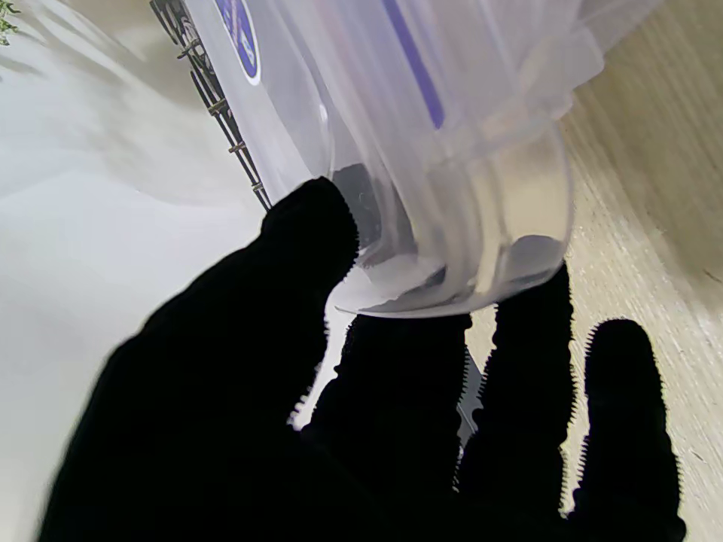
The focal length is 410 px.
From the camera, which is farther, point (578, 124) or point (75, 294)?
point (75, 294)

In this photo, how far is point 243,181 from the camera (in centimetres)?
49.9

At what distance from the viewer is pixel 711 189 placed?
0.364ft

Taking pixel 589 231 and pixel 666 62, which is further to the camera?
pixel 589 231

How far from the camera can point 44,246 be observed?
43.5 centimetres

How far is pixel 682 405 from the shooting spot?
157mm

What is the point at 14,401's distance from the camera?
0.404m

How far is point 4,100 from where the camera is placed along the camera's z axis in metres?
0.433

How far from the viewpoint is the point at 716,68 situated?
98 mm

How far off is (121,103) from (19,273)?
21.8cm

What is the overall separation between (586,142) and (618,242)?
0.126 ft

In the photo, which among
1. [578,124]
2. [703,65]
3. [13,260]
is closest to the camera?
[703,65]

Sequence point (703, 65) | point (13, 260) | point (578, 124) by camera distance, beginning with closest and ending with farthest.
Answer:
point (703, 65) → point (578, 124) → point (13, 260)

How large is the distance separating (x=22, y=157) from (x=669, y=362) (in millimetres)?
580

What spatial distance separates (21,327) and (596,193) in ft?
1.697

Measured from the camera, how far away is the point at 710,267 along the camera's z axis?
0.400 feet

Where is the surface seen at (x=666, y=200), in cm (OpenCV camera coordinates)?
(9.3, -2.1, 12.5)

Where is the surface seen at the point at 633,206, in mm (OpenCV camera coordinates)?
(91, -22, 138)

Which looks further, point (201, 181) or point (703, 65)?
point (201, 181)

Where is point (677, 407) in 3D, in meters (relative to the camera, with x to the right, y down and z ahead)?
(0.123, 0.053, 0.159)

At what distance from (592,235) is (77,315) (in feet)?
1.582

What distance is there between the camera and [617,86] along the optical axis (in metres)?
0.124
